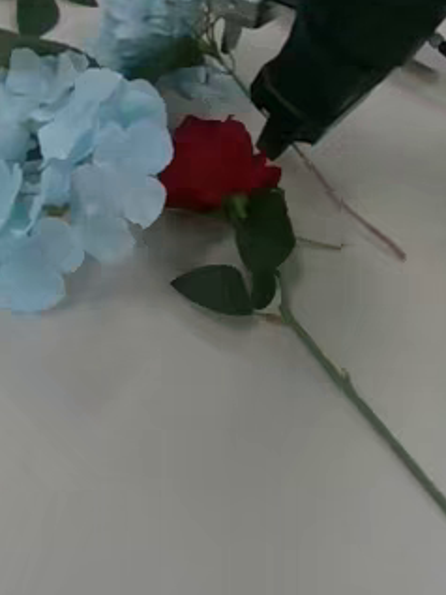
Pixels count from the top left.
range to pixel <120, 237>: 0.434 m
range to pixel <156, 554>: 0.388 m
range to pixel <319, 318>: 0.520 m
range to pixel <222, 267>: 0.495 m
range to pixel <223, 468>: 0.429 m
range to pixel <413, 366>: 0.523 m
